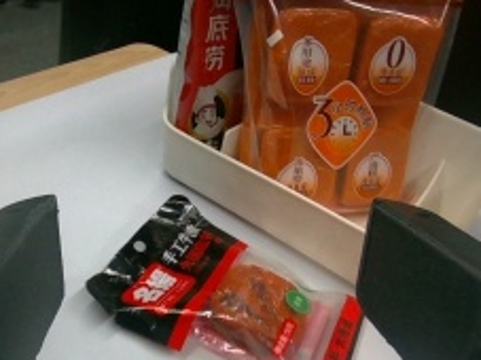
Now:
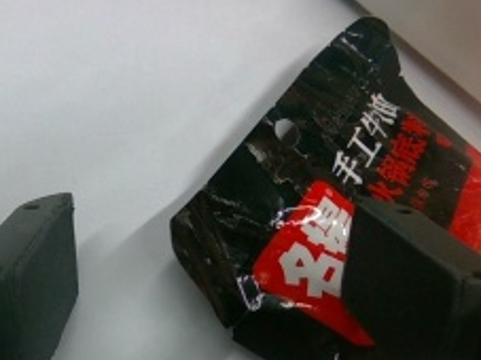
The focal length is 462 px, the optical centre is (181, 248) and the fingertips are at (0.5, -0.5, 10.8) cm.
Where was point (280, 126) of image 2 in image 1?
[136, 243]
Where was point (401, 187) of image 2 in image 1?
[195, 261]
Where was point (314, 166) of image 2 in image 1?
[152, 257]
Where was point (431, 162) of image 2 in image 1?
[210, 250]
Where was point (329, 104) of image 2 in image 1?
[162, 232]
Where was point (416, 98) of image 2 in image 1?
[210, 223]
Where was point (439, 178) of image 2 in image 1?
[213, 256]
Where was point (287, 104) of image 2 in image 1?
[141, 234]
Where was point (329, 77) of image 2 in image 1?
[162, 221]
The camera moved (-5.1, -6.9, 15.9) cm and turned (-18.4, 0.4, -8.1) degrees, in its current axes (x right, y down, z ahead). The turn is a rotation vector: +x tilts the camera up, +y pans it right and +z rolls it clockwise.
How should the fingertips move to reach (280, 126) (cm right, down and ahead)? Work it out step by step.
Match in image 1: (136, 243)
Lens distortion: small
With the camera's turn undone = (136, 243) rotated by (18.4, -0.4, 8.1) degrees = (142, 82)
Disparity in x = 142 − 280 = -138 px
Pixels from centre = 142 − 181 = -39 px
Depth = (focal length × move right − pixels from centre × move ahead) ÷ disparity = (462 × (-5.1) − (-39) × 15.9) ÷ (-138) = (-2356.2 − (-620.1)) ÷ (-138) = -1736.1 ÷ (-138) = 12.6 cm
Right of the camera = (x − centre x) × depth ÷ focal length = (280 − 181) × 12.6 ÷ 462 = 2.7 cm
Down from the camera = (y − centre y) × depth ÷ focal length = (126 − 248) × 12.6 ÷ 462 = -3.3 cm
Offset = (right, down, depth) − fingertips = (2.7, -3.3, 12.6) − (0.5, -0.5, 10.8) = (2.2, -2.8, 1.8) cm
If I closed now, would that point be between the fingertips? no
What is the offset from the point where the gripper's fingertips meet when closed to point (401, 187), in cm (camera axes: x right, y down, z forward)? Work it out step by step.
Match in image 1: (195, 261)
Lens distortion: small
With the camera's turn undone = (195, 261) rotated by (18.4, -0.4, 8.1) degrees = (201, 111)
Disparity in x = 201 − 401 = -200 px
Pixels from centre = 201 − 181 = 20 px
Depth = (focal length × move right − pixels from centre × move ahead) ÷ disparity = (462 × (-5.1) − 20 × 15.9) ÷ (-200) = (-2356.2 − 318) ÷ (-200) = -2674.2 ÷ (-200) = 13.4 cm
Right of the camera = (x − centre x) × depth ÷ focal length = (401 − 181) × 13.4 ÷ 462 = 6.4 cm
Down from the camera = (y − centre y) × depth ÷ focal length = (187 − 248) × 13.4 ÷ 462 = -1.8 cm
Offset = (right, down, depth) − fingertips = (6.4, -1.8, 13.4) − (0.5, -0.5, 10.8) = (5.9, -1.3, 2.6) cm
If I closed now, would that point be between the fingertips? no
